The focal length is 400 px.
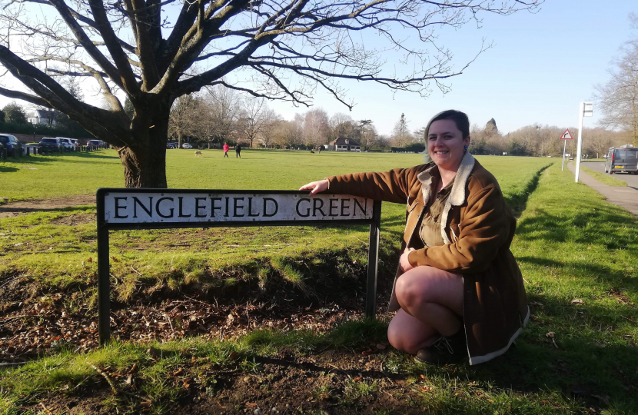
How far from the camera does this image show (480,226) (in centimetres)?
238

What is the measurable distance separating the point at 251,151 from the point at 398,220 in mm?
60356

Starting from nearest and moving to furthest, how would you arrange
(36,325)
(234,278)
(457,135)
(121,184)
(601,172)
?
1. (457,135)
2. (36,325)
3. (234,278)
4. (121,184)
5. (601,172)

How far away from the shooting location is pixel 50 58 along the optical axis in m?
7.22

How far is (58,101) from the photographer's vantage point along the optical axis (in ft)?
18.7

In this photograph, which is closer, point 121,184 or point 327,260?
point 327,260

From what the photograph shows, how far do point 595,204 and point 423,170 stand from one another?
37.7 ft

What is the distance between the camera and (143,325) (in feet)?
12.6

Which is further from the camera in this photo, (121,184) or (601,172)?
(601,172)

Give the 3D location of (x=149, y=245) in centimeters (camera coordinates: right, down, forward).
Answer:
(-264, 59, 621)

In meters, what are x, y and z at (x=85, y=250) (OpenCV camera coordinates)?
(-3.31, 0.60, 5.65)

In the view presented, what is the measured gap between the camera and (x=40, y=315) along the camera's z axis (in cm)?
372

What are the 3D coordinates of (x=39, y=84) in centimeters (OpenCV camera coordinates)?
(-393, -172, 560)

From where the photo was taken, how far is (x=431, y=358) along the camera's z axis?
2.70 metres

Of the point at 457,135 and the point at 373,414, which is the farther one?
the point at 457,135

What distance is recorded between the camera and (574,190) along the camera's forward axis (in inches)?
625

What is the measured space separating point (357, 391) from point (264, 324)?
182 centimetres

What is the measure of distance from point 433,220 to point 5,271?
435 centimetres

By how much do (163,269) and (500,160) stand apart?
73261mm

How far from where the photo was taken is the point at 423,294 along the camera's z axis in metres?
2.53

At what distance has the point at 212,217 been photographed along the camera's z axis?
10.0 ft

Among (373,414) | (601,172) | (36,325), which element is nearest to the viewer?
(373,414)

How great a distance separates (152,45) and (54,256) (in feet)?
13.9
